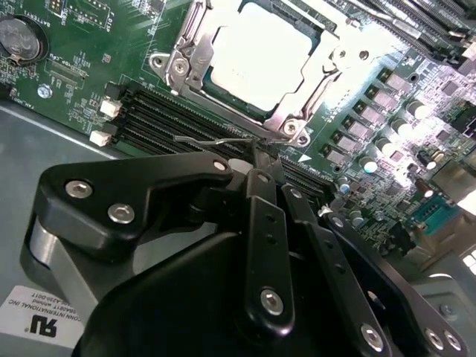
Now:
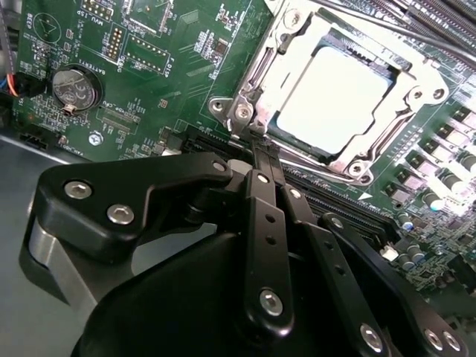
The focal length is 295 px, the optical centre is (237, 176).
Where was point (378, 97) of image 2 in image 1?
[305, 54]
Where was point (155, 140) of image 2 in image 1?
[102, 95]
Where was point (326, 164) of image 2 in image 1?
[262, 123]
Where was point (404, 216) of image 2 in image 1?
[343, 180]
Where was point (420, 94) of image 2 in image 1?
[344, 53]
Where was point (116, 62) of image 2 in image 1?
[59, 14]
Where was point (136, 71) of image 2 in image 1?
[79, 24]
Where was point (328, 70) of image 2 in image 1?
[255, 26]
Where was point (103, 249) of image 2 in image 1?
on the gripper
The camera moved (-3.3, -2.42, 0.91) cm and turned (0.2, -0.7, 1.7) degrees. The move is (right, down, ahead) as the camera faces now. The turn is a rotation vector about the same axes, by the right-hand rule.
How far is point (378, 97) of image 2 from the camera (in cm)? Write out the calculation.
Match in image 1: (305, 54)
Lens distortion: small
With the camera's turn undone = (305, 54) rotated by (-0.2, 0.7, -1.7) degrees = (305, 53)
Shift in x = 305 - 378 = -73 px
Pixels from centre = 305 - 237 = 68 px
Depth = (focal length * move right - pixels from centre * move ahead) / shift = (295 * (-3.3) - 68 * 0.91) / (-73) = (-973.5 - 61.88) / (-73) = -1035.38 / (-73) = 14.2 cm
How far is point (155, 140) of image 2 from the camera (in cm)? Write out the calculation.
Match in image 1: (102, 95)
Lens distortion: small
With the camera's turn undone = (102, 95) rotated by (-0.2, 0.7, -1.7) degrees = (104, 101)
Shift in x = 104 - 155 = -51 px
Pixels from centre = 104 - 237 = -133 px
Depth = (focal length * move right - pixels from centre * move ahead) / shift = (295 * (-3.3) - (-133) * 0.91) / (-51) = (-973.5 - (-121.03)) / (-51) = -852.47 / (-51) = 16.7 cm
